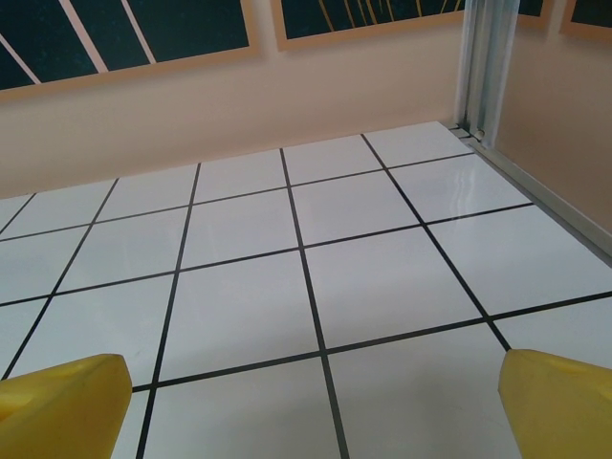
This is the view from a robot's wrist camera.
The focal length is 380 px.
Q: Which is at less depth: the spot at (x=420, y=129) or the spot at (x=233, y=198)?
A: spot at (x=233, y=198)
Q: For this image, determine the depth of the spot at (x=181, y=210). Answer in centimeters.
A: 37.2
Q: Answer this for the image: the spot at (x=406, y=330) closer to the camera than the spot at (x=555, y=411)? Answer yes or no.
A: no
Q: how far away is the spot at (x=128, y=426) from the camera in this shot
Answer in centimeters.
A: 19.9
Q: How far is the spot at (x=78, y=80) from where the picture was taken? Answer in centimeters.
A: 41.6
